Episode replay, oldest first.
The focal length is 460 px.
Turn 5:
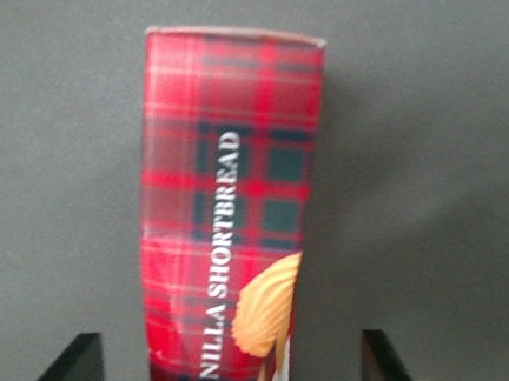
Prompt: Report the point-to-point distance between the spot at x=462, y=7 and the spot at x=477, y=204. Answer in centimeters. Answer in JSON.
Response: {"value_cm": 8.6}

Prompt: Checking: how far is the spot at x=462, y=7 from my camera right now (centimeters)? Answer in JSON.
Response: {"value_cm": 18.9}

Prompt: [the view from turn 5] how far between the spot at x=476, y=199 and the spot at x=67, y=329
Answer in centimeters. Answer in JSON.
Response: {"value_cm": 20.4}

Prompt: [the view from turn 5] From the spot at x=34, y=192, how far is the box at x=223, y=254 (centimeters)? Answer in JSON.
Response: {"value_cm": 14.6}

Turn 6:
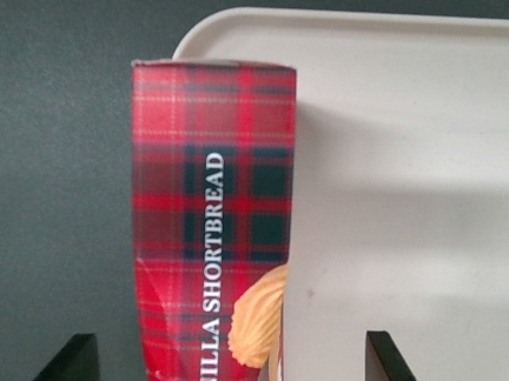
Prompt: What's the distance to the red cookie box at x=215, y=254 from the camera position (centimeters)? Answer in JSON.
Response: {"value_cm": 11.1}

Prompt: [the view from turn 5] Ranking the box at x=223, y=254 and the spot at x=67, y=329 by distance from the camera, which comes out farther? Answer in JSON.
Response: {"value": "spot at x=67, y=329"}

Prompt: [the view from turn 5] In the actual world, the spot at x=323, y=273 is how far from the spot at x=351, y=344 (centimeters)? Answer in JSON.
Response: {"value_cm": 3.9}

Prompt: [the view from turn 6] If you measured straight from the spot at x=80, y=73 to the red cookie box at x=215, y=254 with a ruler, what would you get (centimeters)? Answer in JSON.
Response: {"value_cm": 14.0}

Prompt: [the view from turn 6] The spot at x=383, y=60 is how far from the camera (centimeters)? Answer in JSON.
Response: {"value_cm": 21.0}

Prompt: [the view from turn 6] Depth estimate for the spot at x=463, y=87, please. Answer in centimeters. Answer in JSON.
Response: {"value_cm": 21.1}

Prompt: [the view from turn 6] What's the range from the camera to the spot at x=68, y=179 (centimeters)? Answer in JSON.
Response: {"value_cm": 21.5}

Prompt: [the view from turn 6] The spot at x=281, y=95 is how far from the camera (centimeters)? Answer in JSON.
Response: {"value_cm": 10.8}

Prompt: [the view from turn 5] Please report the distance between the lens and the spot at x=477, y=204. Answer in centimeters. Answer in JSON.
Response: {"value_cm": 20.3}

